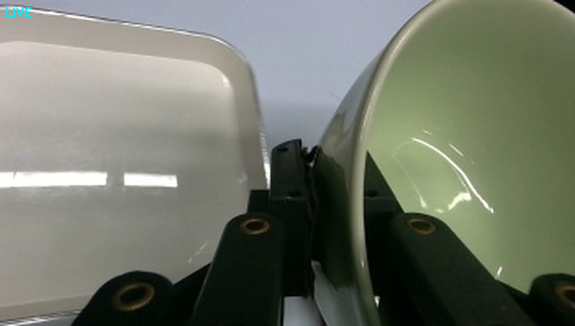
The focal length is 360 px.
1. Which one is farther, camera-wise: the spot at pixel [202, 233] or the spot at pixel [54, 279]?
I'd go with the spot at pixel [202, 233].
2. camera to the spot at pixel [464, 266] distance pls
60 mm or so.
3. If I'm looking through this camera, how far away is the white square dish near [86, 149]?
Its depth is about 174 mm.
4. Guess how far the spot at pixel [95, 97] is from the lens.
187 mm, roughly.
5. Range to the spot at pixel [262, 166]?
It's about 195 mm away.
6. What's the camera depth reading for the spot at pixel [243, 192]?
198 mm, roughly.
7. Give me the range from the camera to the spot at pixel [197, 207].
The camera is 185 mm from the spot at pixel [197, 207].
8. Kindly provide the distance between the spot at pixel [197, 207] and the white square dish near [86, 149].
That's roughly 62 mm.
